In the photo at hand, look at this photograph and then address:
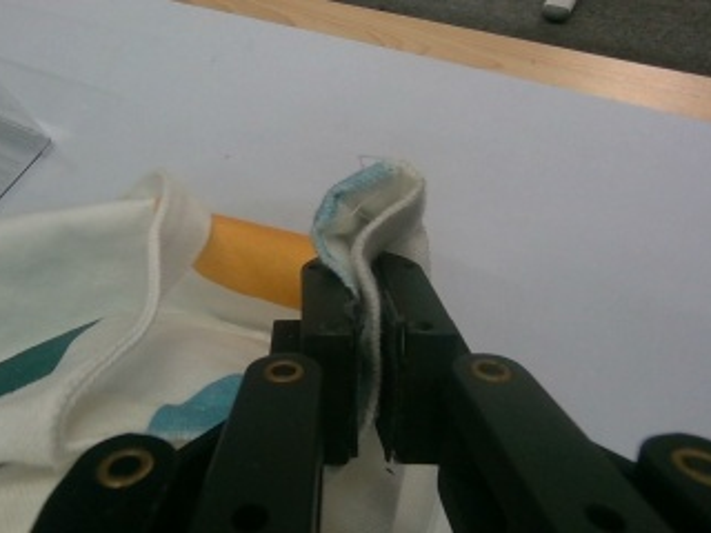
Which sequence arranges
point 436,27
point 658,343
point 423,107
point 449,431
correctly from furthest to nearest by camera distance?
point 436,27 → point 423,107 → point 658,343 → point 449,431

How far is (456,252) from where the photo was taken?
269 millimetres

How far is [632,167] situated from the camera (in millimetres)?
285

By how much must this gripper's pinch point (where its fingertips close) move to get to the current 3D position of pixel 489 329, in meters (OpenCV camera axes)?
(0.067, 0.025, 0.135)

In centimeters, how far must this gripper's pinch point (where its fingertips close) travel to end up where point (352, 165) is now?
20.3

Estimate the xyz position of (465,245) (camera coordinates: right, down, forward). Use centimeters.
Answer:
(6.0, -1.2, 27.1)

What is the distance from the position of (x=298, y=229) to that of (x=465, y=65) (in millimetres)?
182

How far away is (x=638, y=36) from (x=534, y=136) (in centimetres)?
118.1

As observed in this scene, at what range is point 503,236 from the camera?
0.890 ft

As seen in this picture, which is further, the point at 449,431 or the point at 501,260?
the point at 501,260

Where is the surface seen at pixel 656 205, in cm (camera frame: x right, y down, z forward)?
(16.2, -3.3, 27.3)

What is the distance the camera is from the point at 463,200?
284 mm

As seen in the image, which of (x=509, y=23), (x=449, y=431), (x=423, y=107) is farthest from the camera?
(x=509, y=23)

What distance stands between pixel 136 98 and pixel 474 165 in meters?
0.251

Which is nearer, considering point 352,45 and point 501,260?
point 501,260

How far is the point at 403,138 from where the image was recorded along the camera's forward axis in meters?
0.309

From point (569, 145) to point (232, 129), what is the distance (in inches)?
8.46

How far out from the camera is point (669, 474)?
0.190ft

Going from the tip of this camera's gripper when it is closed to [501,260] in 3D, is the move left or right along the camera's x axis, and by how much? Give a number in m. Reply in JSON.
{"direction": "right", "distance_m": 0.077}

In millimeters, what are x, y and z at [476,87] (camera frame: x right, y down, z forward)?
(79, -118, 324)

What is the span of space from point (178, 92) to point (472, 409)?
0.353 m

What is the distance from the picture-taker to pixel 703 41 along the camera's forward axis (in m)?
1.194

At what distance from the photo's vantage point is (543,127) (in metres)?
0.304

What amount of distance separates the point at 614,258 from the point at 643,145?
8.0 centimetres

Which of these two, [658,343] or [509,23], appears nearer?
[658,343]

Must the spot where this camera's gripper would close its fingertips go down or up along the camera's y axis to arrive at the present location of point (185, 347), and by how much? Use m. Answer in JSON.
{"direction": "down", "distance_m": 0.030}

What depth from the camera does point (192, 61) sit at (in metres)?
0.364
